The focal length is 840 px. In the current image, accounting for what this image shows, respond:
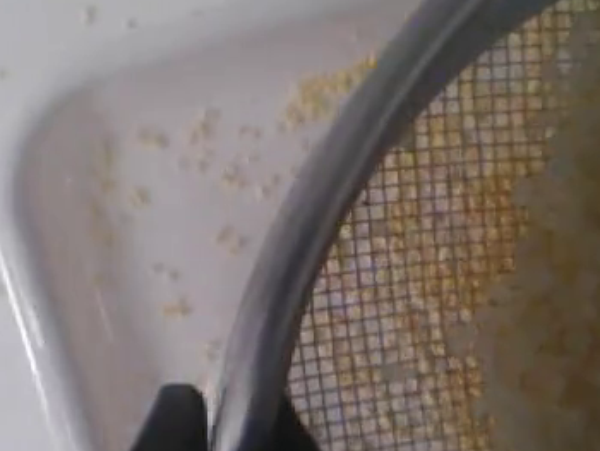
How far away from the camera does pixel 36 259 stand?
0.578ft

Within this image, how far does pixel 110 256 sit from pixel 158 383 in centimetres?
3.0

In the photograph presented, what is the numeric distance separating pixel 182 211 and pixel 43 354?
0.043 meters

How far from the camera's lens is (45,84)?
176 mm

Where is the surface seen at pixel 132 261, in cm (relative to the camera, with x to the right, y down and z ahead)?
(-3.6, 0.8, 18.2)

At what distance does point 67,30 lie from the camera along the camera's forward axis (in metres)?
0.178

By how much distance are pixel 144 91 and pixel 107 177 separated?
20mm

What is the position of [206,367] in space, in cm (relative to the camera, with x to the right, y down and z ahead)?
(-2.0, 3.1, 18.4)

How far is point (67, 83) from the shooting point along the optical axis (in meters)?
0.177

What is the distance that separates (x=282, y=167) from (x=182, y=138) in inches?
0.89

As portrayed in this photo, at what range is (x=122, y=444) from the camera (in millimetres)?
179

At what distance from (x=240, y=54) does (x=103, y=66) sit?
0.098 ft

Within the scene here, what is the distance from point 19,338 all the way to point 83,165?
40 mm

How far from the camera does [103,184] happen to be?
18.0 centimetres

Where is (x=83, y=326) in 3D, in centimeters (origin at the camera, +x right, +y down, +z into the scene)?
(-4.7, 2.2, 17.8)

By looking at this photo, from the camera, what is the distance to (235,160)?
0.603 ft

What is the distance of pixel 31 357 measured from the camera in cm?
17.9

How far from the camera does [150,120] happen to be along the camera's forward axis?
0.181 meters
